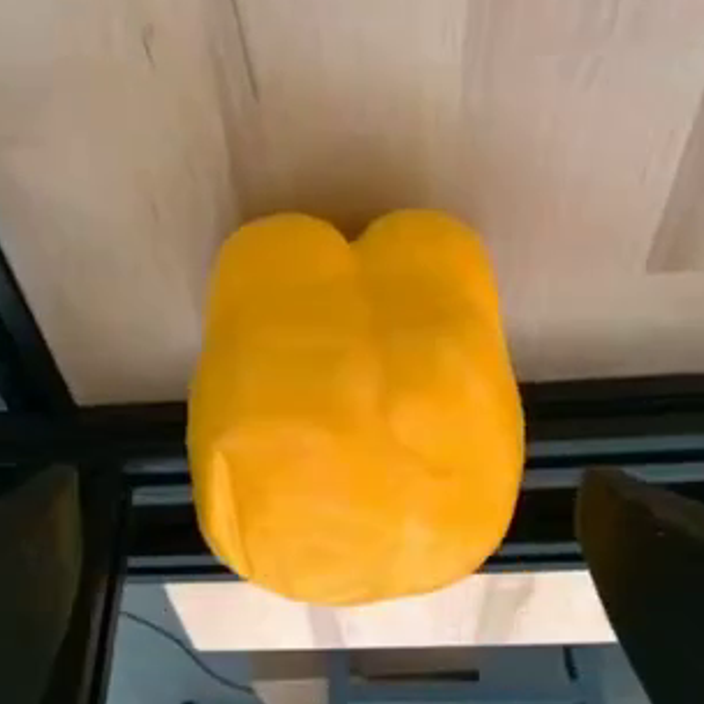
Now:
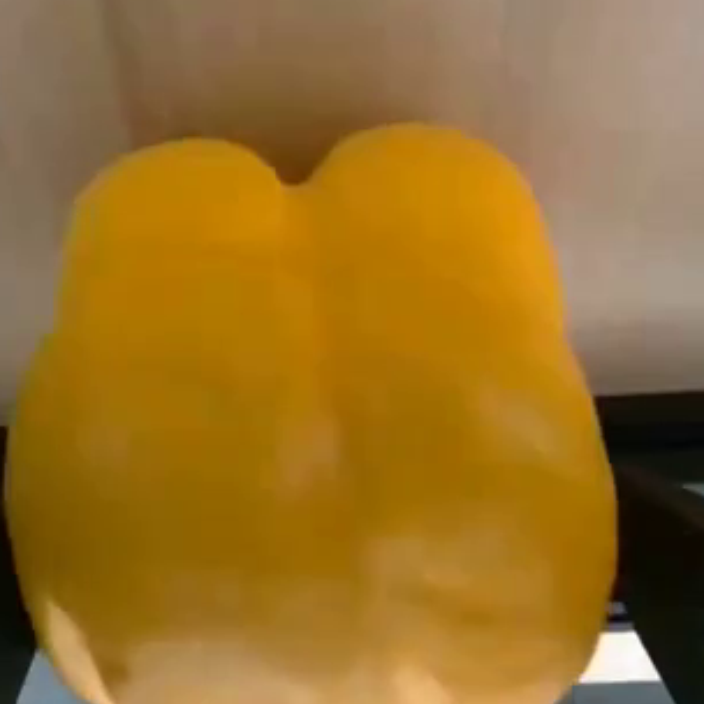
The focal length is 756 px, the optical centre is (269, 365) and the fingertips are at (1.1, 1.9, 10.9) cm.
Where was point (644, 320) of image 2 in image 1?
[561, 327]
